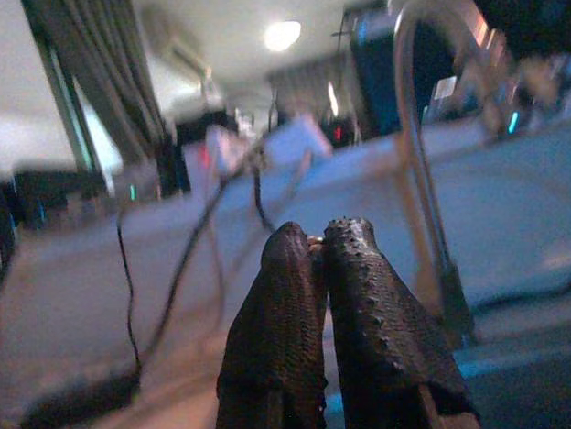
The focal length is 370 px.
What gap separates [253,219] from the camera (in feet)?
1.468

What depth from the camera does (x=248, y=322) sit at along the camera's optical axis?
0.219 ft

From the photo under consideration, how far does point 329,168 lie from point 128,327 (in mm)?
332

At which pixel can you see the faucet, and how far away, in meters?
(424,167), 0.386 meters

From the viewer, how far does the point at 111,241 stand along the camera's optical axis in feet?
1.563

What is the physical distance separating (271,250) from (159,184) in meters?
0.485

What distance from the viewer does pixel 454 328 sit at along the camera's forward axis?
378 millimetres

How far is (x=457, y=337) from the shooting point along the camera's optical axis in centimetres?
40.3

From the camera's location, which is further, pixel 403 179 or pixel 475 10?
pixel 403 179

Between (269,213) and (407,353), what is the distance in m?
0.390

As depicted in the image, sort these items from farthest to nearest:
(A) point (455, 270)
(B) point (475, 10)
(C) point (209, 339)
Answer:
(C) point (209, 339)
(A) point (455, 270)
(B) point (475, 10)

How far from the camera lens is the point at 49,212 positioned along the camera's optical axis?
54.7 cm

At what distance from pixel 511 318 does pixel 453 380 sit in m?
0.446

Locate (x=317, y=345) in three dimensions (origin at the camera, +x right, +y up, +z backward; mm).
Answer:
(6, -23, -64)

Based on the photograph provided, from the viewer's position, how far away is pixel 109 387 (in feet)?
1.587

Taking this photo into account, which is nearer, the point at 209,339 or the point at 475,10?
the point at 475,10

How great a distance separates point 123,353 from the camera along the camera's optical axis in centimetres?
49.3

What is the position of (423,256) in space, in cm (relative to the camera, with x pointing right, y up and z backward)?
(16.3, -4.9, -43.9)
